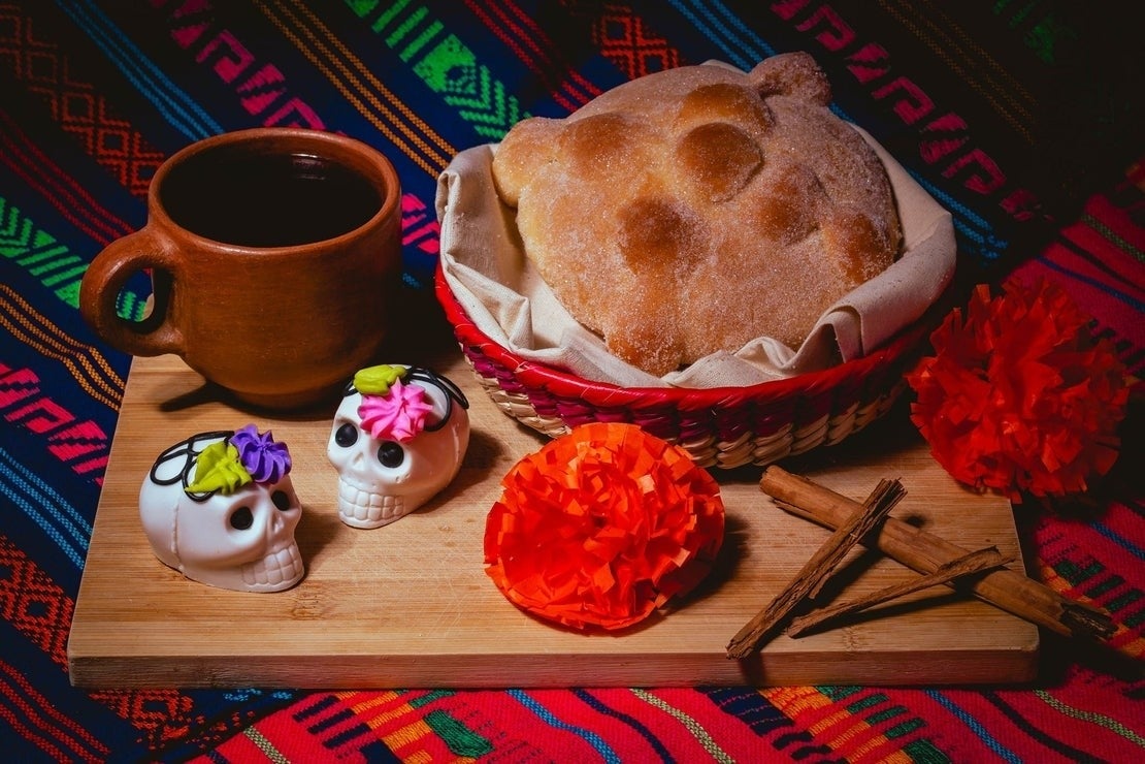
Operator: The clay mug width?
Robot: 0.117m
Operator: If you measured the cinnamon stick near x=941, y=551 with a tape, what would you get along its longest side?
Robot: 0.148m
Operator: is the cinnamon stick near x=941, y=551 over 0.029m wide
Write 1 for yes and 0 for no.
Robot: 0
